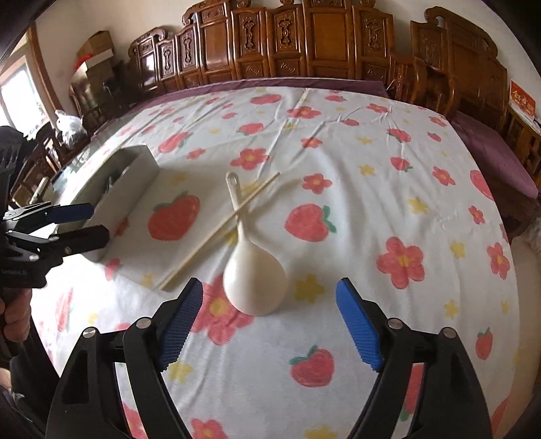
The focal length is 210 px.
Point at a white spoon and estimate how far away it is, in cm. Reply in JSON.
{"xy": [254, 276], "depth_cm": 16.6}
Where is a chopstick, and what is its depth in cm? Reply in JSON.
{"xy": [247, 202], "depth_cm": 23.9}
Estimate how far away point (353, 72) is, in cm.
80.6
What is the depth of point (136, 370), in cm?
4.5
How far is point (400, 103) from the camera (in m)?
0.391
